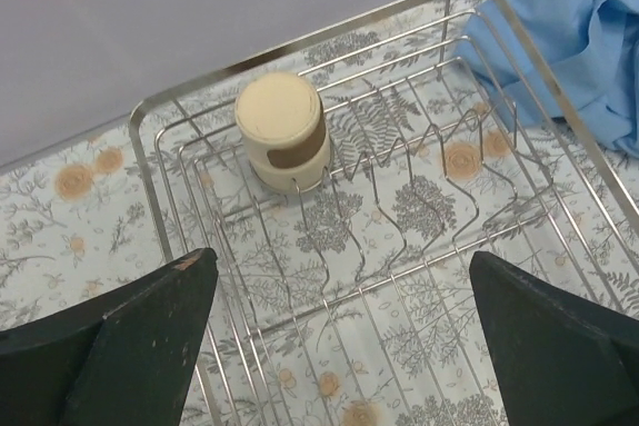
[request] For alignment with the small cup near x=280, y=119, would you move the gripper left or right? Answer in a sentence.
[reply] Aligning the TCP with the small cup near x=280, y=119 requires a shift to the left.
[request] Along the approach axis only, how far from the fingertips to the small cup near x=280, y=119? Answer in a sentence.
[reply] In the gripper's forward direction, the gap from the tips to the small cup near x=280, y=119 measures 0.171 m.
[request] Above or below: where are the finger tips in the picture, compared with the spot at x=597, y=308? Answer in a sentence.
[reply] In the picture, the finger tips are above the spot at x=597, y=308.
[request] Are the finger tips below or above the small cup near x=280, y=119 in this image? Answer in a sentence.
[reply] The finger tips appear below the small cup near x=280, y=119 in the image.
